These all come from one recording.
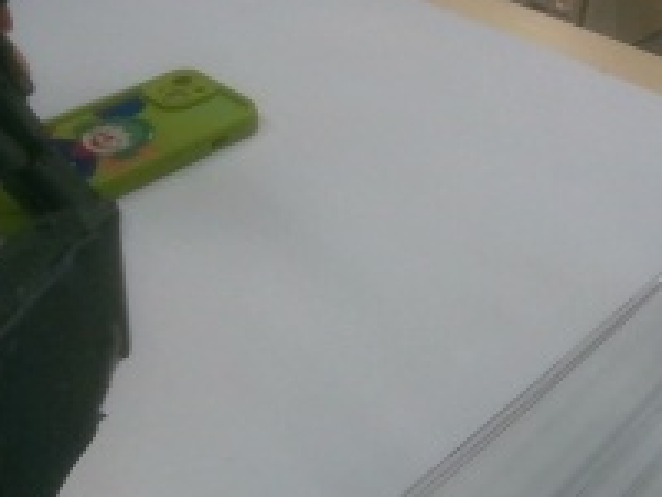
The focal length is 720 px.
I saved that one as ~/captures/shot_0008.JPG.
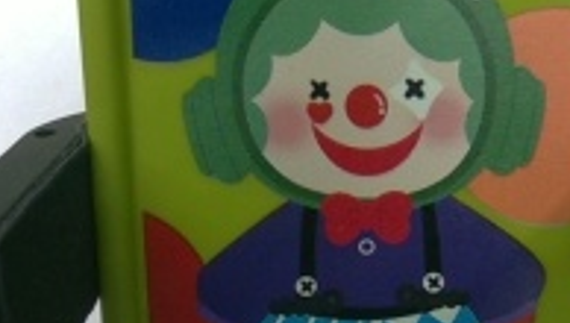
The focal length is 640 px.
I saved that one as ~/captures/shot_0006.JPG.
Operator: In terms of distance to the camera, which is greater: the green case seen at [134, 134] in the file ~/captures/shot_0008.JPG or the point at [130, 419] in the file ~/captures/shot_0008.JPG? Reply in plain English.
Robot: My answer is the green case seen at [134, 134] in the file ~/captures/shot_0008.JPG.
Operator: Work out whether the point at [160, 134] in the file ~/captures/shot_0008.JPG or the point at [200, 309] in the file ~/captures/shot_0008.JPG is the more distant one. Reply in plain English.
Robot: It's the point at [160, 134] in the file ~/captures/shot_0008.JPG.
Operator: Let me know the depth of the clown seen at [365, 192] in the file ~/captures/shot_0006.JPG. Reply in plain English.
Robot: I'd say 3.2 in.
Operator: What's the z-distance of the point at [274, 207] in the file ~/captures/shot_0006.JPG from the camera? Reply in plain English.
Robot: The point at [274, 207] in the file ~/captures/shot_0006.JPG sits about 3.2 in away.
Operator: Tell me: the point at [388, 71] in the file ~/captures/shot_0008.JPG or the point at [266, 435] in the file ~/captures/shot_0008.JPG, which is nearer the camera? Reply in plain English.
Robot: The point at [266, 435] in the file ~/captures/shot_0008.JPG is the nearer one.
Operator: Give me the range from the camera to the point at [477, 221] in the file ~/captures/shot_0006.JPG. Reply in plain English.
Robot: Looks like 3.2 in.
